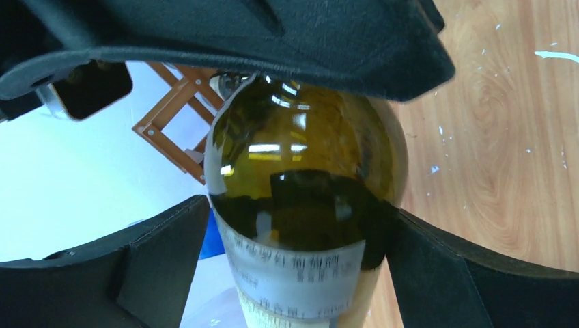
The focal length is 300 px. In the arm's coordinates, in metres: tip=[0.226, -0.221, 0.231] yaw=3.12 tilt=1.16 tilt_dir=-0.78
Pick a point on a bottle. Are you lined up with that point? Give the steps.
Bottle: pixel (306, 155)
Where the gripper would land if it went straight down: (504, 167)
Gap right in the picture: about 0.055 m (measured parallel to the ground, though from here the point appears left of the landing spot)
Gap up in the picture: about 0.035 m
Picture right, in the arm's axes = (cos(yaw), sin(yaw)) = (cos(3.12), sin(3.12)) = (-1.000, 0.022)
Picture up, in the arm's axes = (-sin(yaw), cos(yaw)) = (-0.022, -1.000)
Move = gap right * picture right + gap up * picture up = 0.055 * (-1.000, 0.022) + 0.035 * (-0.022, -1.000) = (-0.056, -0.034) m
Goal = tip + move = (0.226, -0.221) + (-0.056, -0.034) = (0.170, -0.255) m
Distance to move = sqrt((-0.056)^2 + (-0.034)^2) = 0.066 m
Lined up (within 0.02 m)? 0.066 >= 0.02, so no
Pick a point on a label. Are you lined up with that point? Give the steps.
Label: pixel (300, 283)
Where the gripper would land if it went straight down: (504, 167)
Gap right in the picture: about 0.048 m (measured parallel to the ground, though from here the point appears left of the landing spot)
Gap up in the picture: about -0.010 m
Picture right, in the arm's axes = (cos(yaw), sin(yaw)) = (cos(3.12), sin(3.12)) = (-1.000, 0.022)
Picture up, in the arm's axes = (-sin(yaw), cos(yaw)) = (-0.022, -1.000)
Move = gap right * picture right + gap up * picture up = 0.048 * (-1.000, 0.022) + (-0.010) * (-0.022, -1.000) = (-0.048, 0.011) m
Goal = tip + move = (0.226, -0.221) + (-0.048, 0.011) = (0.178, -0.210) m
Distance to move = sqrt((-0.048)^2 + 0.011^2) = 0.049 m
Lined up (within 0.02 m)? 0.049 >= 0.02, so no
